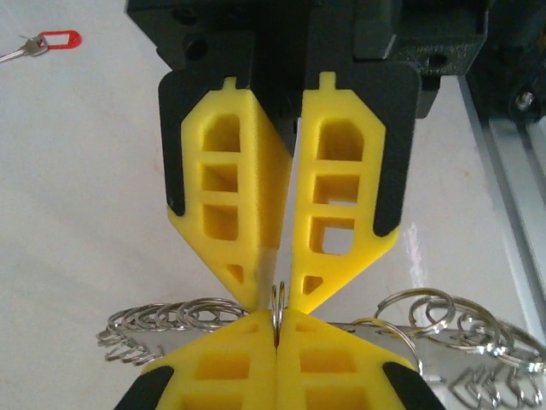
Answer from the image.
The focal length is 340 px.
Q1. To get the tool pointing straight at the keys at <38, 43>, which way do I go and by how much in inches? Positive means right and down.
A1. -9.8, -2.9

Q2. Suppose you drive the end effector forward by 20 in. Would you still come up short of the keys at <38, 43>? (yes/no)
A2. No.

